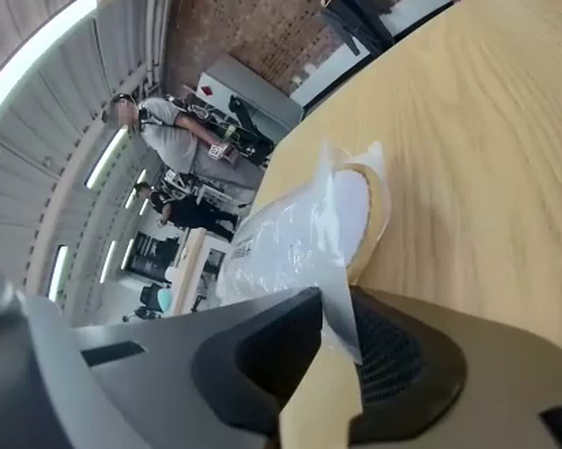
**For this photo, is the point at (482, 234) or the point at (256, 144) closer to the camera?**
point at (482, 234)

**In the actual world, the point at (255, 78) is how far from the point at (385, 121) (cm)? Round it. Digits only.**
309

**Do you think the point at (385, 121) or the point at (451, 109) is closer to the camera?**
point at (451, 109)

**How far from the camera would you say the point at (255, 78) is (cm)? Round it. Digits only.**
252

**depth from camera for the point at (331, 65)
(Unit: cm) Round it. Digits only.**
203

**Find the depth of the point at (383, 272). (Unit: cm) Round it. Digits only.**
12

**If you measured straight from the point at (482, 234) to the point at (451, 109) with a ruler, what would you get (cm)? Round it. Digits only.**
10

